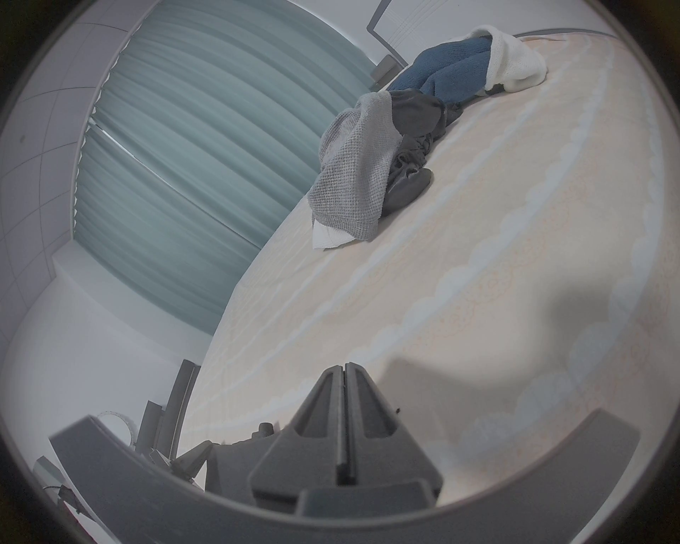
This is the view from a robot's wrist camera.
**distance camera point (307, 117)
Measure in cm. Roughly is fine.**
105cm or so.

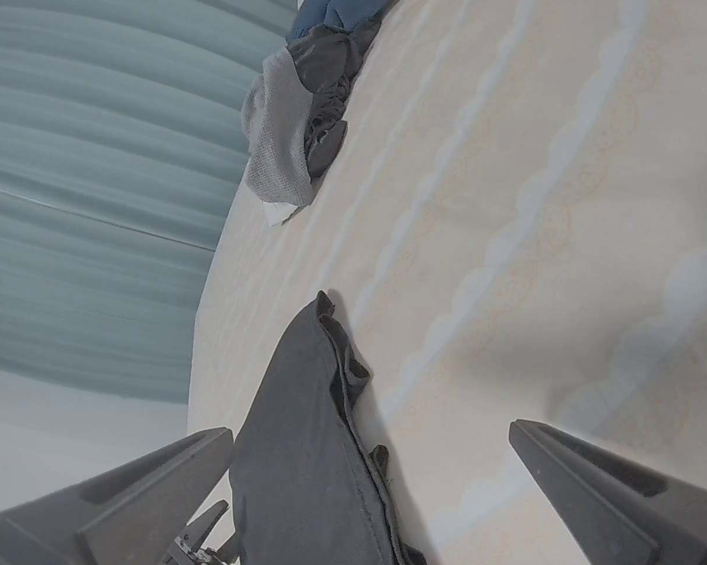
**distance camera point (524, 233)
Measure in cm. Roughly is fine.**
13cm or so.

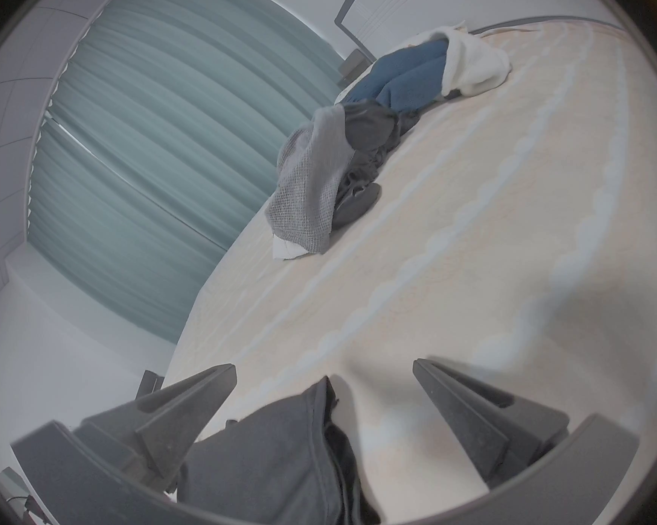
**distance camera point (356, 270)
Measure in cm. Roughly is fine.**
18cm or so.

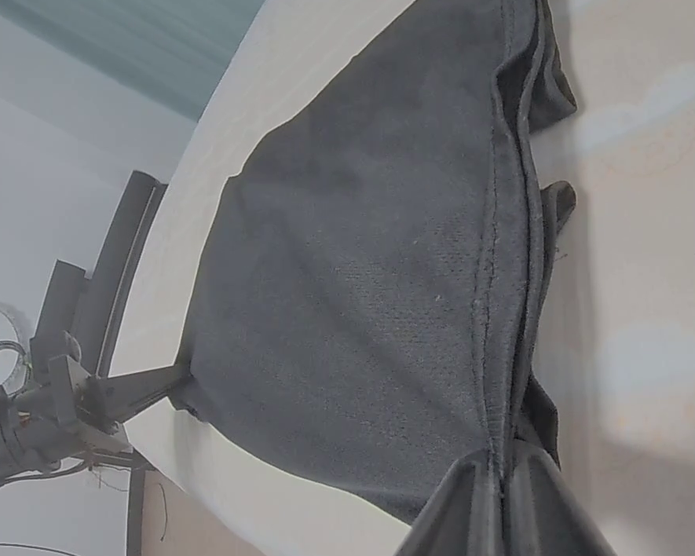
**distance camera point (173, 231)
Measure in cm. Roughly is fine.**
75cm or so.

